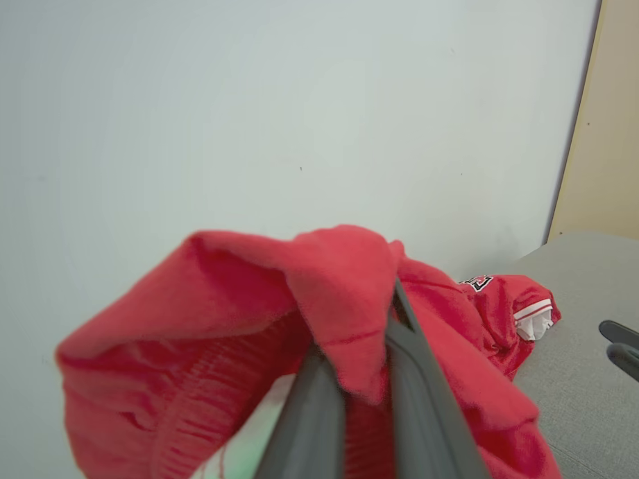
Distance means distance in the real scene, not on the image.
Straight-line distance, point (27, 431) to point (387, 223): 72 cm.
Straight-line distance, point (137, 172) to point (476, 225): 97 cm.
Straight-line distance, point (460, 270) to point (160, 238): 92 cm.
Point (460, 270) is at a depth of 109 cm.
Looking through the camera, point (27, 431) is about 47 cm away.
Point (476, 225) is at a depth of 107 cm.
